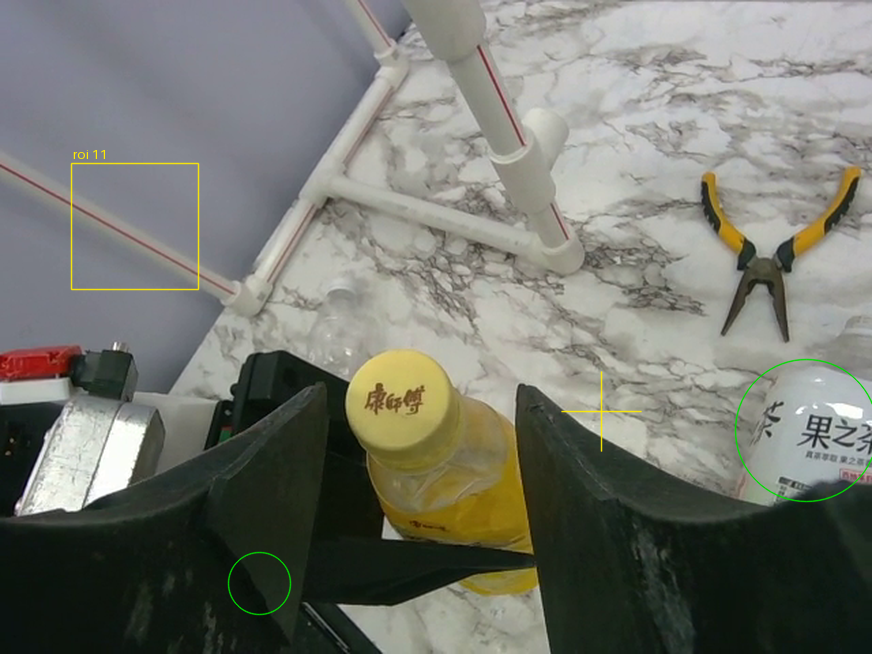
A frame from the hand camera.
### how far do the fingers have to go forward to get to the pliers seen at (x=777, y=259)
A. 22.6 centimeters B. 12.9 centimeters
A

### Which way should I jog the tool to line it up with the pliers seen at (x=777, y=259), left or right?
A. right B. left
A

